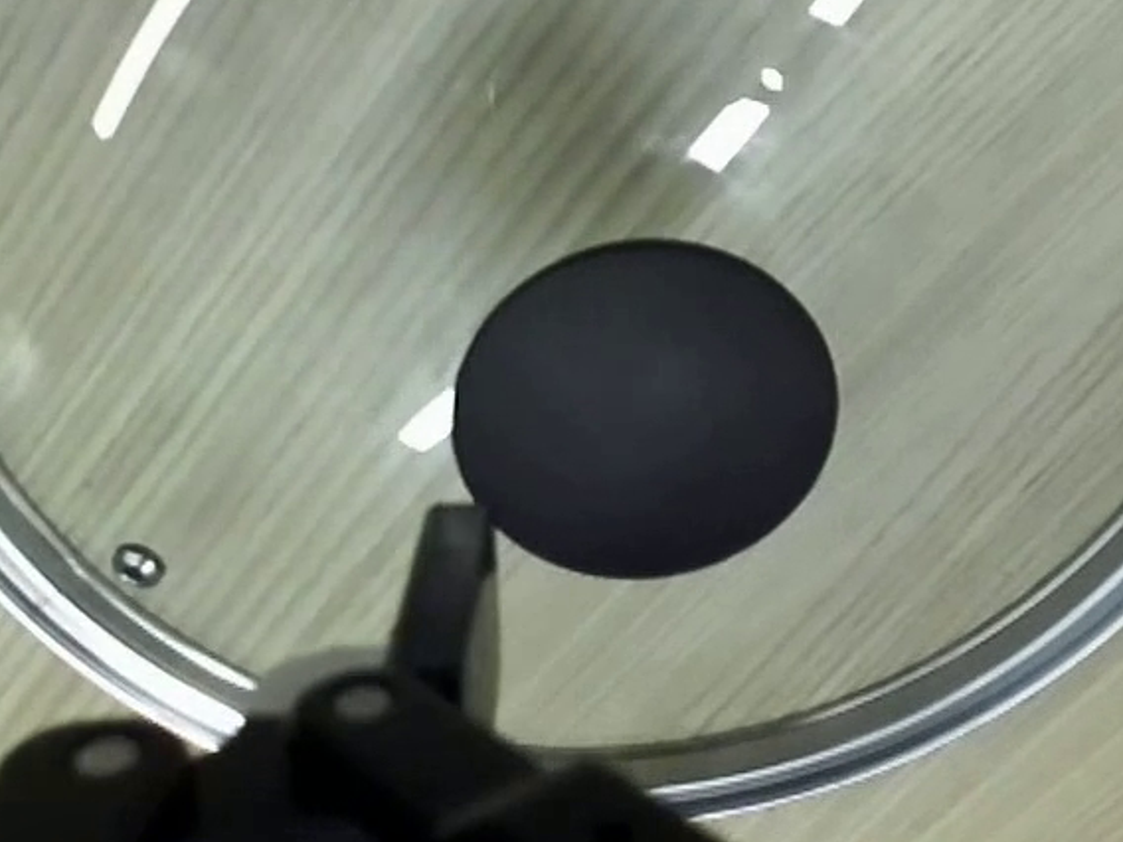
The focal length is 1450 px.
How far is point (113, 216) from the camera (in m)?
0.268
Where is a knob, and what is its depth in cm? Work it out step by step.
Pixel: (645, 408)
Edges: (453, 410), (837, 410)
Size in the image = 837 - 453 = 384 px
Physical size ≈ 5.7 cm
Distance = focal length × physical size / size in the image = 1450 × 5.7 / 384 = 21.5 cm
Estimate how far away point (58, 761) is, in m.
0.107
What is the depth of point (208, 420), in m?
0.292
